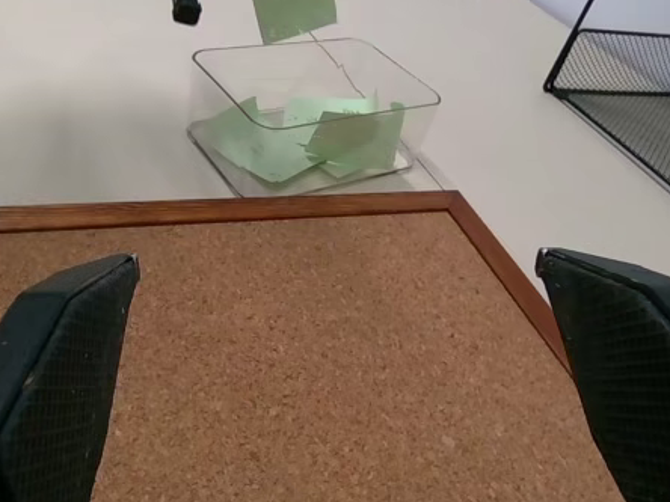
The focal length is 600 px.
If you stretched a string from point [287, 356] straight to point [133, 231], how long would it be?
103 millimeters
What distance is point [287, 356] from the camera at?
262 millimeters
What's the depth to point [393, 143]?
393 millimeters
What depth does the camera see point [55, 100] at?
374 millimeters
